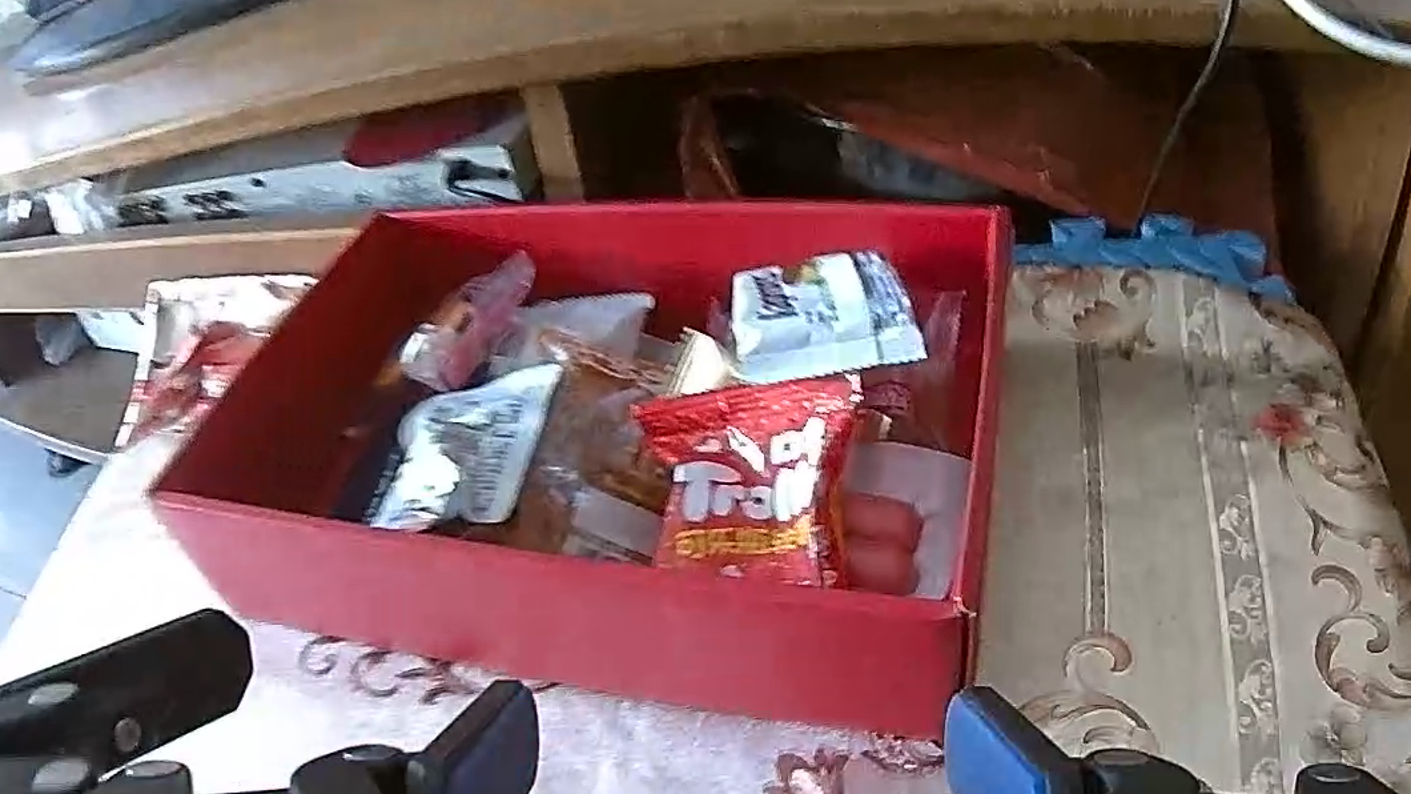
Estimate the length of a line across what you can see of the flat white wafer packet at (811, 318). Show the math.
Real size ~ 6.0 cm
Edge pixels: (728, 334), (910, 301)
Size in the image = sqrt((910 - 728)**2 + (334 - 301)**2) = 185 px
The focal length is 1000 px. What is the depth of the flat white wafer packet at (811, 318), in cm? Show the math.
Depth = focal length * real size / size in the image = 1000 * 6.0 / 185 = 32.4 cm
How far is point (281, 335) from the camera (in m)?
0.375
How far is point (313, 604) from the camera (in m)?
0.327
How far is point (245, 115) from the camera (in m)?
0.418
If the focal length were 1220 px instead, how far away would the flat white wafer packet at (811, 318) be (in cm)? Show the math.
Depth = focal length * real size / size in the image = 1220 * 6.0 / 185 = 39.6 cm
